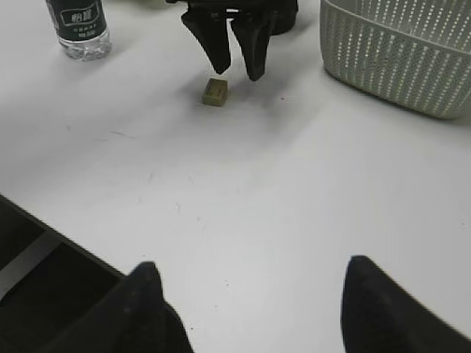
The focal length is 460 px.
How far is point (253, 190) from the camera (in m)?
0.43
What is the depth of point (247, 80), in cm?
53.7
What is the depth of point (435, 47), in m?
0.43
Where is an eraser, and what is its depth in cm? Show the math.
Pixel: (217, 91)
Endpoints: (203, 91), (227, 91)
Span in pixels = 227 - 203 = 24 px
Physical span ~ 2.7 cm
Distance from the camera = focal length * physical span / span in pixels = 460 * 2.7 / 24 = 51.8 cm
